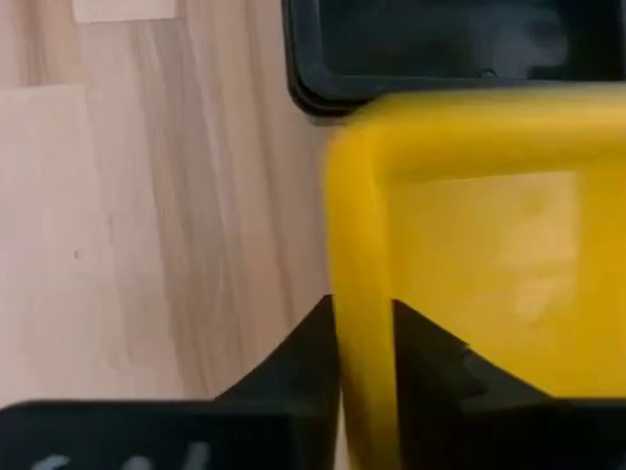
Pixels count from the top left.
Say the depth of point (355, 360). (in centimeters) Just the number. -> 7.8
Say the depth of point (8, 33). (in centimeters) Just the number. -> 17.2
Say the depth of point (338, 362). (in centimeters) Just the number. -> 7.3
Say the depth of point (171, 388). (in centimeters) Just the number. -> 17.6
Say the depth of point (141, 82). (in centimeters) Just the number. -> 18.1
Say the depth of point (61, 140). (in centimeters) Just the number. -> 17.4
